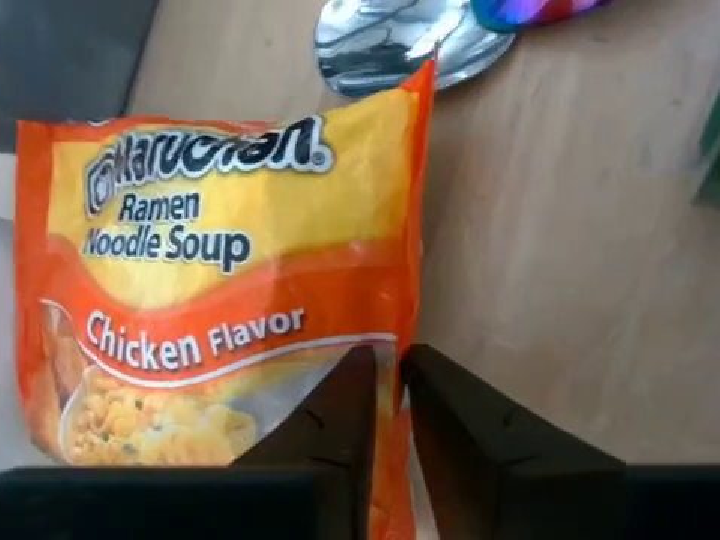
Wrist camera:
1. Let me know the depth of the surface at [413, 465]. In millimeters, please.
115 millimeters.
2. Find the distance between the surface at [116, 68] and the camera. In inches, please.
6.9 inches.
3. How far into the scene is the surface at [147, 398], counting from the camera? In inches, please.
4.4 inches.
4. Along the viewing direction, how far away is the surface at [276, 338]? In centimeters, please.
10.0 centimeters.
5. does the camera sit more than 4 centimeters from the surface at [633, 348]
Yes.
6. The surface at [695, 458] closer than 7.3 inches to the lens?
Yes.
